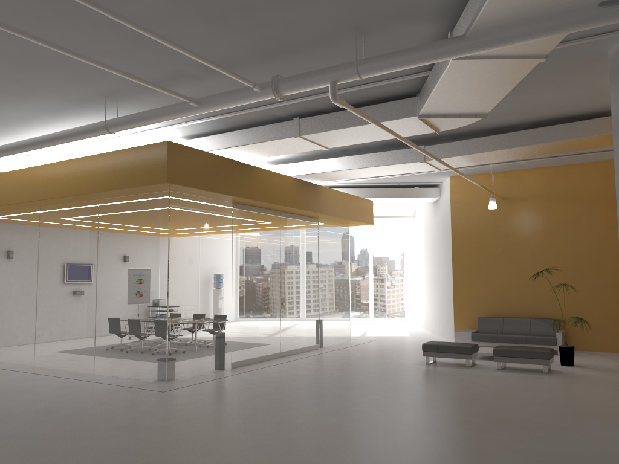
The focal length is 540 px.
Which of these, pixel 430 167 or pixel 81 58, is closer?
pixel 81 58

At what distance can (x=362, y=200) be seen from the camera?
14.9 meters

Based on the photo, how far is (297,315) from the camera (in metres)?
12.6

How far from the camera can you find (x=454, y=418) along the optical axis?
662 cm

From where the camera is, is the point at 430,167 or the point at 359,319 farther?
the point at 359,319

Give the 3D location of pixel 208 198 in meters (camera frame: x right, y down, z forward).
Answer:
(-1.91, -0.64, 10.18)

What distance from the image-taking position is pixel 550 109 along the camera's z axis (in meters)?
8.83

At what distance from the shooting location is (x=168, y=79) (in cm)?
742

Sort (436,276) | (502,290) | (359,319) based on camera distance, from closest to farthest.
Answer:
(502,290) < (436,276) < (359,319)

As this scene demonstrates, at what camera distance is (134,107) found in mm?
8631

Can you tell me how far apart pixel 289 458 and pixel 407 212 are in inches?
683

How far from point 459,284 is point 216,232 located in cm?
717

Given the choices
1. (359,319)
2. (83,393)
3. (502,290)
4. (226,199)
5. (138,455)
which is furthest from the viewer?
(359,319)

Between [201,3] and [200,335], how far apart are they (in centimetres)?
613

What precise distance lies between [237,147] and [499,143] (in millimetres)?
4745

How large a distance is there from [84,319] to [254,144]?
185 inches

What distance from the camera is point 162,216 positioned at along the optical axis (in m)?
9.34

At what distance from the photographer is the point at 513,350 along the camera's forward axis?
10005mm

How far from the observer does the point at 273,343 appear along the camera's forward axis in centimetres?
1175

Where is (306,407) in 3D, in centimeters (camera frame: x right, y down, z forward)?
(-4, 238, 726)

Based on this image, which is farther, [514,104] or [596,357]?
[596,357]

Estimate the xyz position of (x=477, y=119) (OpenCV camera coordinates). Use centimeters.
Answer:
(252, -169, 804)

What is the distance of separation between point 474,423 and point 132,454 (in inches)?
153
